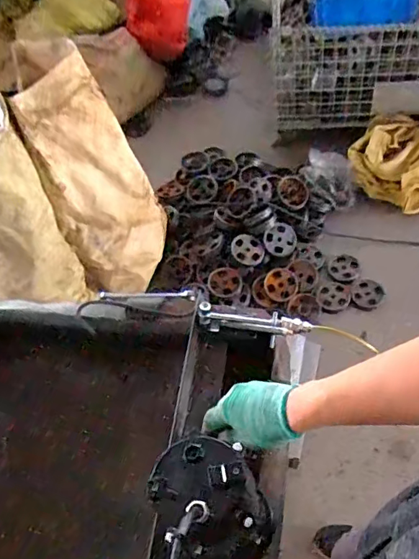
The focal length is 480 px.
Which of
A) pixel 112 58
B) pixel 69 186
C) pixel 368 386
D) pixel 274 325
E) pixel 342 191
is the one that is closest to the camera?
pixel 368 386

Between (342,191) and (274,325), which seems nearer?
(274,325)

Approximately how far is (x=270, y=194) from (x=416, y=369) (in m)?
1.343

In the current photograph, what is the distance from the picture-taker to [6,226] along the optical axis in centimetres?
134.6

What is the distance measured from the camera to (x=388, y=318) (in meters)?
1.567

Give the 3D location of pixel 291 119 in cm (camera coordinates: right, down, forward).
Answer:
(33.2, -56.9, 193.4)

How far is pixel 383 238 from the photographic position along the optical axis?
1.737m

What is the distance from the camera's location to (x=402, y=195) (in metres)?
1.766

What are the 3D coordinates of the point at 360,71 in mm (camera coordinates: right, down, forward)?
(518, -658, 1695)

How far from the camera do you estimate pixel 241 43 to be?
7.394 feet

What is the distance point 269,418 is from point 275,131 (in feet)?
5.537

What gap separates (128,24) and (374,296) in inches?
52.22

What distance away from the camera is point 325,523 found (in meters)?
1.175

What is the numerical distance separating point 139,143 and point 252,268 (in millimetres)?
872

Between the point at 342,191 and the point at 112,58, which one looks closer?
the point at 342,191

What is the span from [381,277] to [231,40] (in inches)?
48.53

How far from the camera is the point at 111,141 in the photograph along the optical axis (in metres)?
1.476

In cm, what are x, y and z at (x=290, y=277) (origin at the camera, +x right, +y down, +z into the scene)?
(28.4, 1.4, 162.1)

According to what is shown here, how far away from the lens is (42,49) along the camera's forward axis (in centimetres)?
146.6

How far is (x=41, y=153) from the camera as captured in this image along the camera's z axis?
1.396 meters

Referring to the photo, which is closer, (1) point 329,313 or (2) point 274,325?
(2) point 274,325

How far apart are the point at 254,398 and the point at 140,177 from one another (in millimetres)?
1157

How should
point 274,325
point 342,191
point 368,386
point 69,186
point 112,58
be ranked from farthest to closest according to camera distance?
point 112,58 → point 342,191 → point 69,186 → point 274,325 → point 368,386
